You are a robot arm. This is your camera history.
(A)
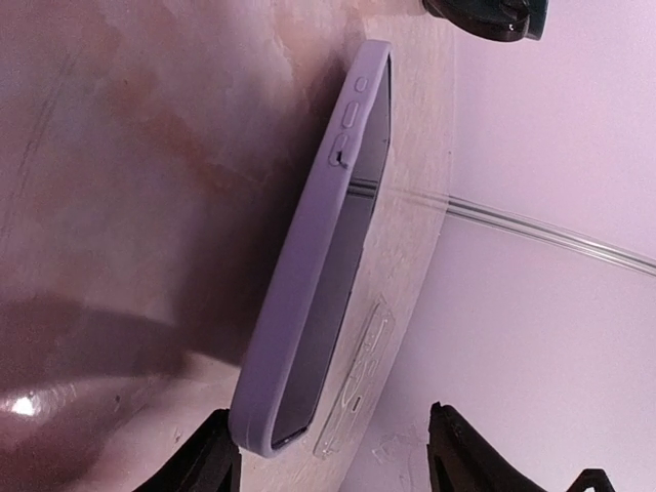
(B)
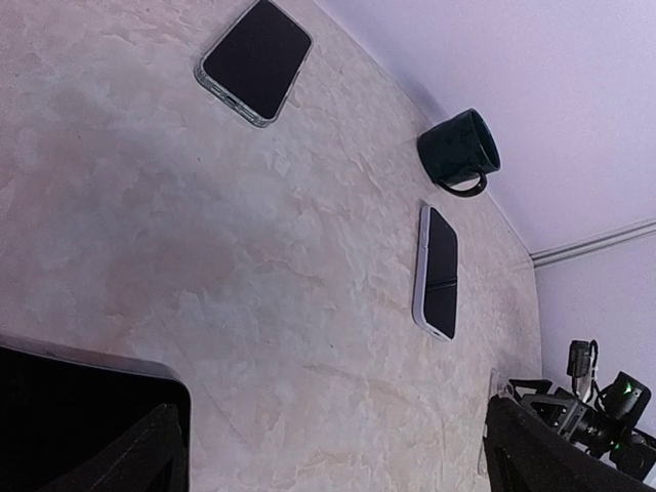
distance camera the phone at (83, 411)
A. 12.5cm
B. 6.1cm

A. 12.5cm

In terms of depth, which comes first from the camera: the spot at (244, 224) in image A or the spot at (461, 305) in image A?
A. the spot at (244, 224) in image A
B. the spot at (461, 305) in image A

A. the spot at (244, 224) in image A

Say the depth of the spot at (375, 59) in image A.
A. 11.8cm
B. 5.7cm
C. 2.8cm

A. 11.8cm

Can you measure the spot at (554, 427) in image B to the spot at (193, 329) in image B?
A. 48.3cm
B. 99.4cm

A. 48.3cm

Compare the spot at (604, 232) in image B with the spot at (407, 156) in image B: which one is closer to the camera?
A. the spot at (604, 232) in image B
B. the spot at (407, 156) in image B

B. the spot at (407, 156) in image B

